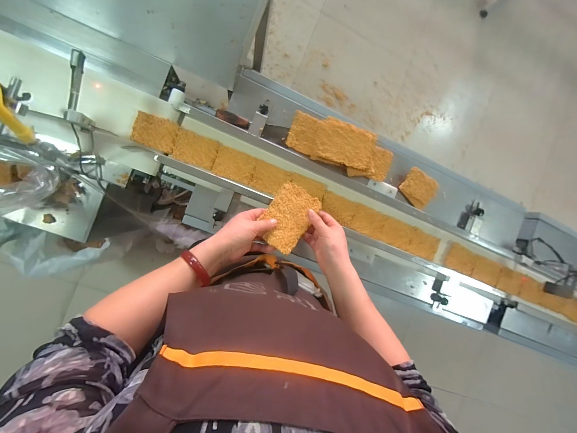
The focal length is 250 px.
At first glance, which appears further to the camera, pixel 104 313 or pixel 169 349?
pixel 104 313

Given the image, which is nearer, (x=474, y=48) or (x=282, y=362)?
(x=282, y=362)

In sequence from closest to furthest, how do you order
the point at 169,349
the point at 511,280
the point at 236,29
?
the point at 169,349
the point at 236,29
the point at 511,280

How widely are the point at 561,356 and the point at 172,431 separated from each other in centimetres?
121.4

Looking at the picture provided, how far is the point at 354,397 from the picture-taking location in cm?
19.9

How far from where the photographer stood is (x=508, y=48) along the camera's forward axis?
4.779ft

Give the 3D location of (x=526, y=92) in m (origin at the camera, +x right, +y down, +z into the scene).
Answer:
(1.284, -0.672, 1.340)

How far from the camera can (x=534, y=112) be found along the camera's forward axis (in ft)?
4.589

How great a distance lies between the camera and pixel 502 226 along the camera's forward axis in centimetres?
70.7

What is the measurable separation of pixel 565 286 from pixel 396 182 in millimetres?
493

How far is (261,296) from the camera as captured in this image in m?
0.293

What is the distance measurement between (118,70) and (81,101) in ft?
0.329

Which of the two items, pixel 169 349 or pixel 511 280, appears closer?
pixel 169 349

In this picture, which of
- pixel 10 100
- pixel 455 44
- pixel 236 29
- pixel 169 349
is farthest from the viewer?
pixel 455 44

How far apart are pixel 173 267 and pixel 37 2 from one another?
620 millimetres

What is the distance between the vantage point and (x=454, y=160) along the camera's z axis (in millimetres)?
1518

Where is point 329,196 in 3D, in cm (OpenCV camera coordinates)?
(10.0, -4.9, 60.9)

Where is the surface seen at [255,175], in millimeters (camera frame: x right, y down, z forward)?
(-77, -94, 573)

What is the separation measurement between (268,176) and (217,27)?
35.9 cm

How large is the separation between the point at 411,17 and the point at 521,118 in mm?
848

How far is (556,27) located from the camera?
4.251 feet

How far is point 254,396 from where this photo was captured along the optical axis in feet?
0.585

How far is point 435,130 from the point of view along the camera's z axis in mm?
1434
